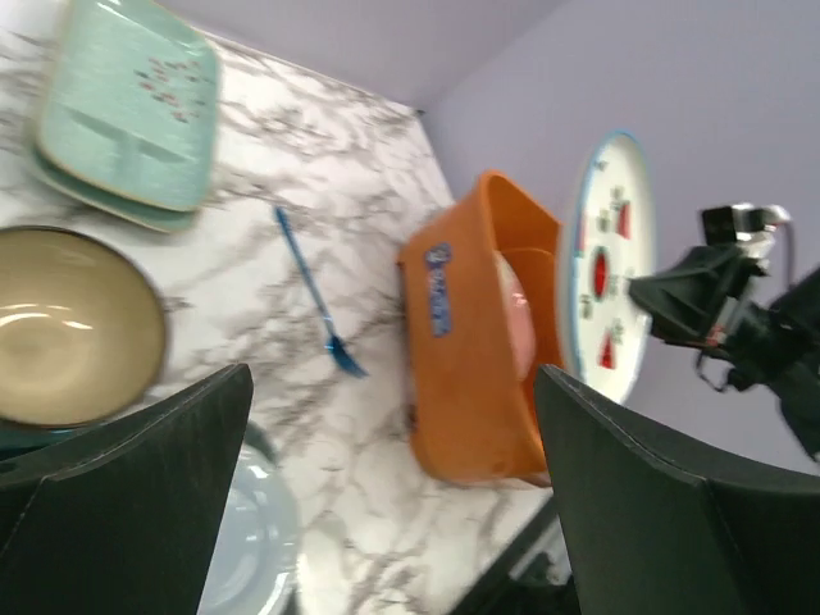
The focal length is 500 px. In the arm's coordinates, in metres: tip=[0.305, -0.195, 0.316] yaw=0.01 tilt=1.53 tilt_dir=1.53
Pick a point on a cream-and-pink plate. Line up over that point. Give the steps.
Cream-and-pink plate: at (607, 233)
Going straight down, the gripper lands at: (55, 532)
Error right in the image ~ 0.212 m
Error up in the image ~ 0.203 m
Image right, in the arm's axes = (cos(yaw), sin(yaw)) = (cos(0.01), sin(0.01)) = (1.000, 0.010)
Image up, in the arm's axes = (-sin(yaw), cos(yaw)) = (-0.010, 1.000)
Move = error right * image right + error up * image up = 0.212 * (1.000, 0.010) + 0.203 * (-0.010, 1.000) = (0.210, 0.205) m
Goal = tip + move = (0.305, -0.195) + (0.210, 0.205) = (0.515, 0.010) m
Distance to move = sqrt(0.210**2 + 0.205**2) = 0.293 m
Lined up already (within 0.02 m)? 0.293 >= 0.02, so no
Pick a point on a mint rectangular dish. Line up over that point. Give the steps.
Mint rectangular dish: at (126, 124)
Going straight down, the gripper lands at: (55, 532)
Error right in the image ~ -0.075 m (as if seen from straight overhead; perspective puts the point's pixel right of the landing spot)
Error up in the image ~ 0.314 m
Image right, in the arm's axes = (cos(yaw), sin(yaw)) = (cos(0.01), sin(0.01)) = (1.000, 0.010)
Image up, in the arm's axes = (-sin(yaw), cos(yaw)) = (-0.010, 1.000)
Move = error right * image right + error up * image up = -0.075 * (1.000, 0.010) + 0.314 * (-0.010, 1.000) = (-0.078, 0.313) m
Goal = tip + move = (0.305, -0.195) + (-0.078, 0.313) = (0.227, 0.118) m
Distance to move = sqrt((-0.078)**2 + 0.313**2) = 0.323 m
Lined up already (within 0.02 m)? 0.323 >= 0.02, so no
